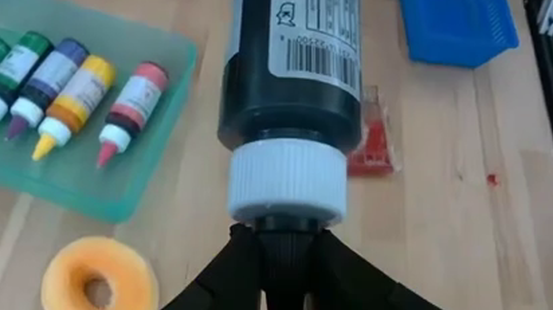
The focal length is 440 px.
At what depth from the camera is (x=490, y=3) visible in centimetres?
57.4

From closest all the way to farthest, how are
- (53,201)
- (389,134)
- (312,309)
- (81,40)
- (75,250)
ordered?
(312,309) → (75,250) → (53,201) → (81,40) → (389,134)

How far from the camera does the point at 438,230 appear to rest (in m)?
0.457

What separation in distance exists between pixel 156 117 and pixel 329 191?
1.257 feet

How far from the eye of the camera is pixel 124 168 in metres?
0.419

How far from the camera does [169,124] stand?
0.413m

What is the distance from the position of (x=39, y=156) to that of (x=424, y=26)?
0.447 metres

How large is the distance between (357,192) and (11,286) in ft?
1.106

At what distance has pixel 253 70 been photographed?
0.101 meters

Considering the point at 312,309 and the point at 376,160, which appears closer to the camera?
the point at 312,309

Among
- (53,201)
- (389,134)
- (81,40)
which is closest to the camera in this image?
(53,201)

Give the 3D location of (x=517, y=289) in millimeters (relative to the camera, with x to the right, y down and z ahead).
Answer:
(236, 133, 443)

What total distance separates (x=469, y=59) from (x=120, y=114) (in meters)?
0.415

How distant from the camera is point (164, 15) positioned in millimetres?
521

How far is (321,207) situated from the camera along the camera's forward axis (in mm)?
96

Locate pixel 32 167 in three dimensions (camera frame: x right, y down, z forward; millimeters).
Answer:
(-236, 11, 399)

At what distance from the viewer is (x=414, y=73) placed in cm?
55.4

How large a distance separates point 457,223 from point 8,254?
435 millimetres

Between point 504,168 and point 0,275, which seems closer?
point 0,275

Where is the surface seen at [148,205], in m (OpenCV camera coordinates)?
(-0.123, 0.049, 0.406)

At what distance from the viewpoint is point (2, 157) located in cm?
39.6

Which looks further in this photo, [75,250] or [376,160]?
[376,160]
